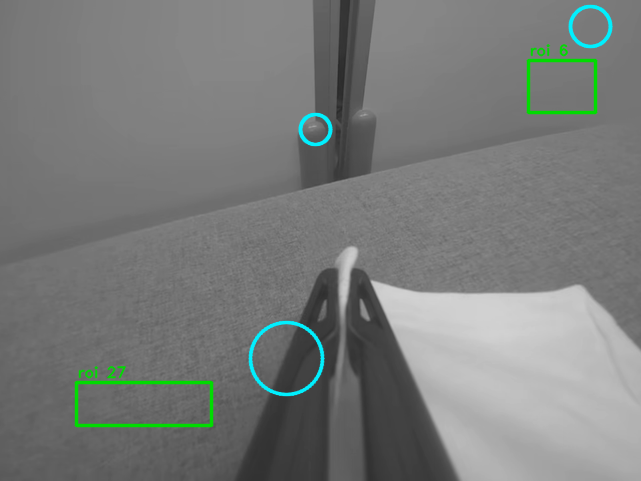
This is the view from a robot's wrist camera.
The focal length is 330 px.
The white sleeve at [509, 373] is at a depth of 4.8 in.
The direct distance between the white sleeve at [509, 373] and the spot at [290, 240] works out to 4.6 in.
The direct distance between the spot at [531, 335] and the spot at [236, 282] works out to 5.3 in.
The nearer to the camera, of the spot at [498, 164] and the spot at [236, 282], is the spot at [236, 282].
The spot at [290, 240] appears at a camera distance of 6.7 in.
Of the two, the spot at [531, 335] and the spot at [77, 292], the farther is the spot at [77, 292].
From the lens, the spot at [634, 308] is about 5.4 in away.
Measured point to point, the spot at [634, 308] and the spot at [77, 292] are 10.2 in apart.
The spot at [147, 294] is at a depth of 5.9 in.
